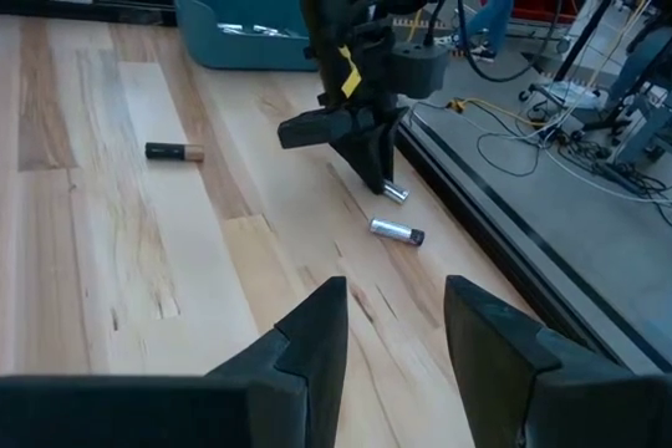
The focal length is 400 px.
Suppose the small silver battery @ 388,229 leans over sideways onto the small dark battery @ 158,151. Which side of the small silver battery @ 388,229 should be propped, left or right, camera's view?
Left.

Viewing this photo upside down, on which side of the small dark battery @ 158,151 does the small silver battery @ 388,229 appear: left or right?
Left.

Scanning the photo bottom row first and moving up, which gets encountered later, the small silver battery @ 388,229 or the small dark battery @ 158,151?
The small dark battery.

In image coordinates where y increases downward, which object has the bigger y value: the small dark battery @ 158,151 or the small silver battery @ 388,229?
The small silver battery.

